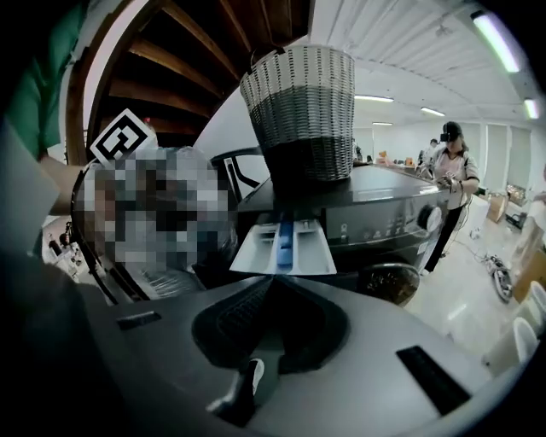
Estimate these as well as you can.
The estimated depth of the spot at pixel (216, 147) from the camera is 1499 millimeters.
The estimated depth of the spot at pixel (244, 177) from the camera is 1119 millimeters.
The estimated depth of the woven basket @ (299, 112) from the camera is 304 millimeters.
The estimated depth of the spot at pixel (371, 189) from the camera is 277 millimeters.
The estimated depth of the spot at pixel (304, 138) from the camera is 339 millimeters.
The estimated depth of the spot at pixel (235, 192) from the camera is 1175 millimeters.
